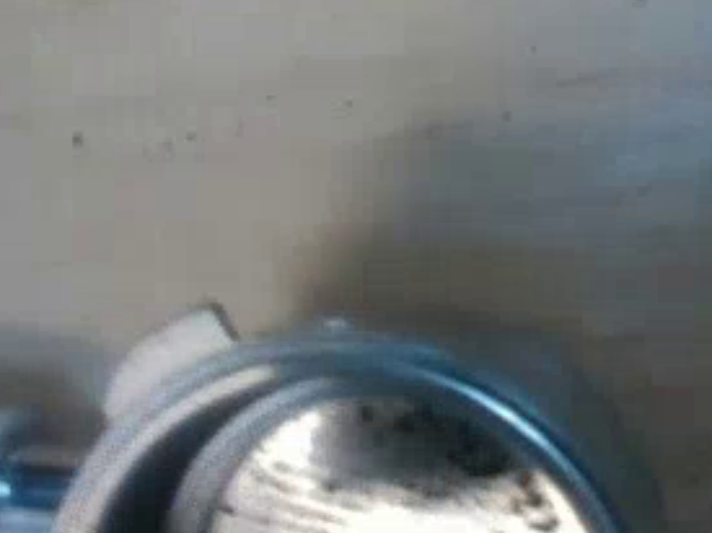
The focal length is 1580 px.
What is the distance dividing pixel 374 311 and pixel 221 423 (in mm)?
31

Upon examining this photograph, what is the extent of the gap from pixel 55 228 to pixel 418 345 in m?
0.06

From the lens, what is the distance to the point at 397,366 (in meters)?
0.14

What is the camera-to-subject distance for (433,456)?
0.16 meters

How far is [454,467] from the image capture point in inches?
6.29

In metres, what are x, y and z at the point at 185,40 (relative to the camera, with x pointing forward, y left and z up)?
(0.184, 0.019, 0.025)

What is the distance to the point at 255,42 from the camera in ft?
0.59

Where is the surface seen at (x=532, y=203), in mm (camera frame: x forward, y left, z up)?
(173, -19, 7)

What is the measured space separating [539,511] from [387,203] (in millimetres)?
41

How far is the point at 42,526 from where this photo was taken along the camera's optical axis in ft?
0.59

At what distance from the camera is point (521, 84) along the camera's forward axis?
172mm

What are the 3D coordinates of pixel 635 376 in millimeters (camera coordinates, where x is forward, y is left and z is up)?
(171, -31, -12)

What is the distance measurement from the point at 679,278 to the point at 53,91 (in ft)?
0.25

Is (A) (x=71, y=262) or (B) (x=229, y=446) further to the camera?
(A) (x=71, y=262)

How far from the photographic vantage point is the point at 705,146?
166 millimetres

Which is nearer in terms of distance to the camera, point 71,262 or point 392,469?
point 392,469

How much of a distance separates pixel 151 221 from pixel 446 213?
0.04 meters

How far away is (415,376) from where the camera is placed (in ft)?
0.47

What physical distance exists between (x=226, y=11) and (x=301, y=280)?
0.03m

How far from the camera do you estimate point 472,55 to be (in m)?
0.17
